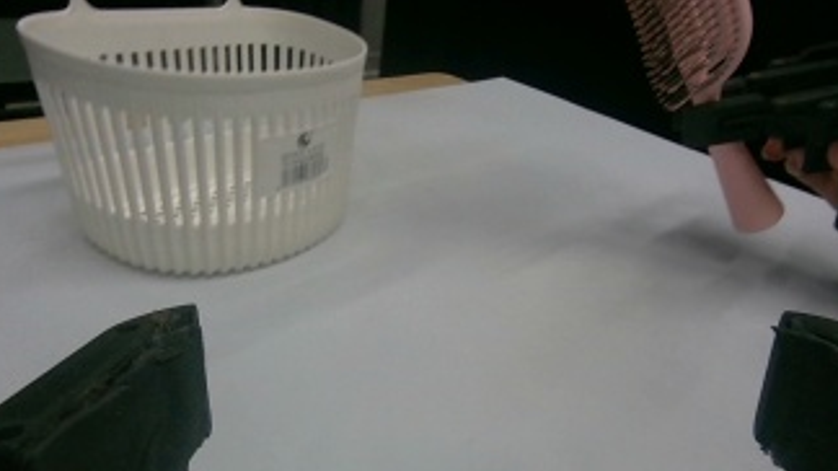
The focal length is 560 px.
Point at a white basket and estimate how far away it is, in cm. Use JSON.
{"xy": [197, 97], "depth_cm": 22.4}
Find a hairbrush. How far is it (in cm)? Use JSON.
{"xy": [694, 29], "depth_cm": 28.6}
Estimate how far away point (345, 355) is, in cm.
25.4
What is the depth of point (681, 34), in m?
0.292
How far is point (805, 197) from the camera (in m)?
0.526
